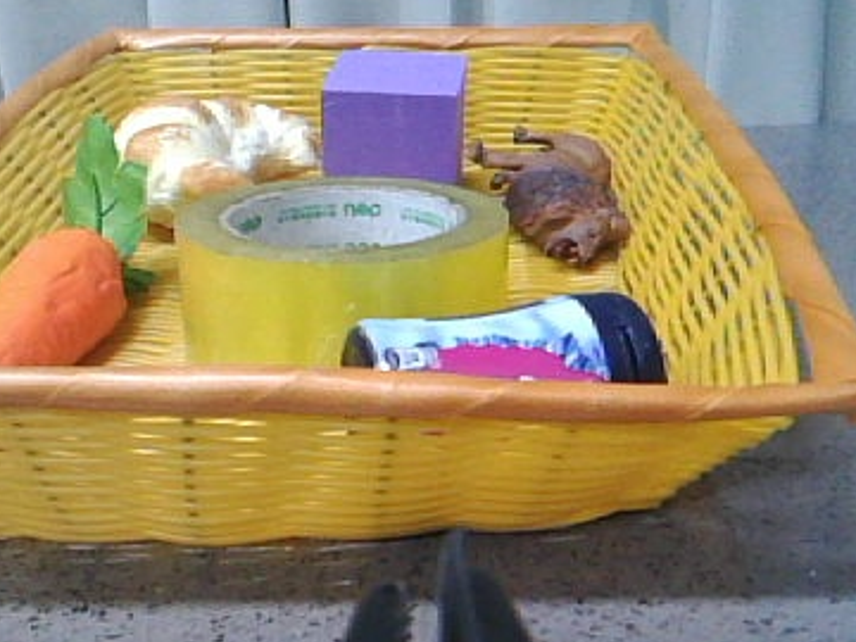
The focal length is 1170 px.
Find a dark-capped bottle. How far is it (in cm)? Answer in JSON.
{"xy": [514, 343], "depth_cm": 30.0}
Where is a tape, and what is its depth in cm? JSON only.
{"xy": [341, 257], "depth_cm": 34.4}
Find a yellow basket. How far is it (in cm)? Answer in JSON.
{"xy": [255, 445], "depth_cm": 26.4}
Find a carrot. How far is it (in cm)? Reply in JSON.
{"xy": [48, 296], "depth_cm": 38.2}
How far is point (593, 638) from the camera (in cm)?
27.1
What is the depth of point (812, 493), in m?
0.33
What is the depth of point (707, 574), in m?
0.29
